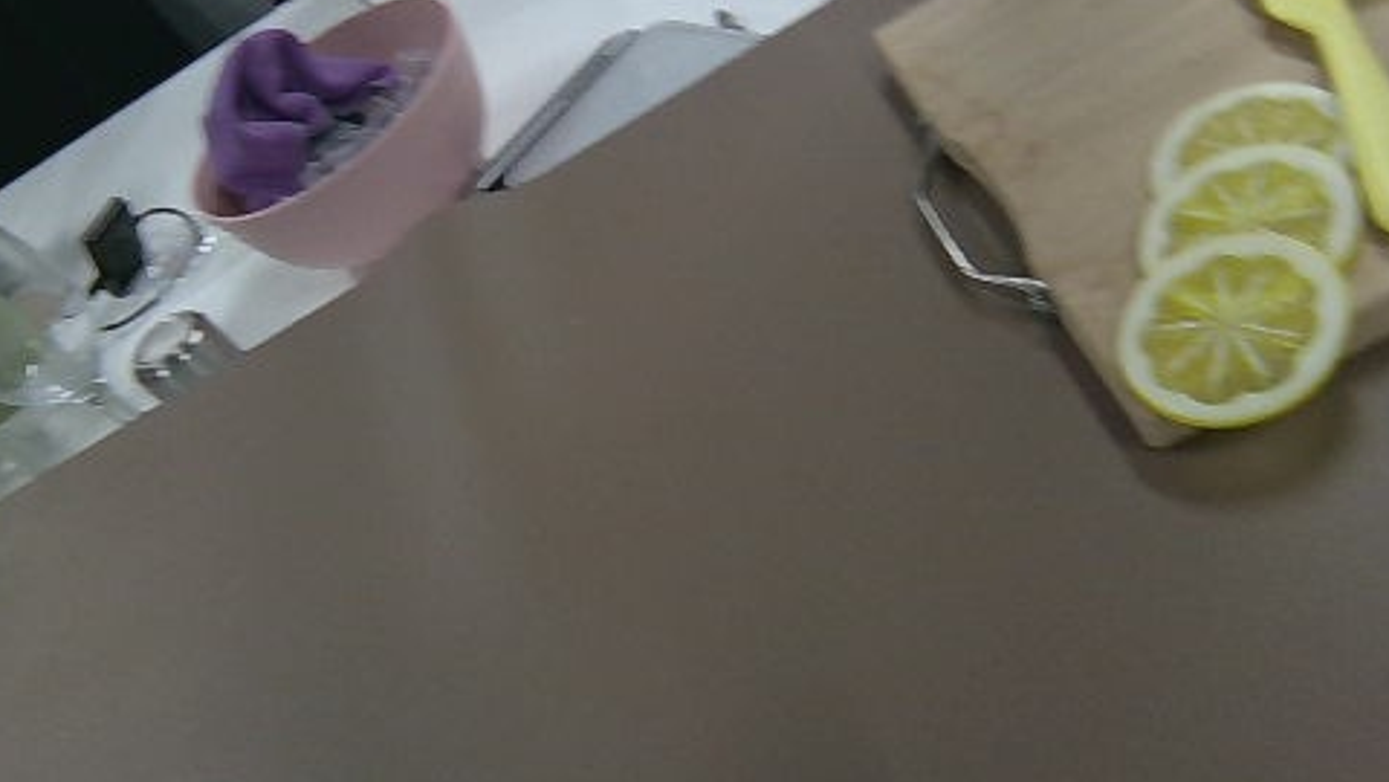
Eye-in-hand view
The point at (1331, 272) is 2.4 cm above the table.
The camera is 31.7 cm above the table.
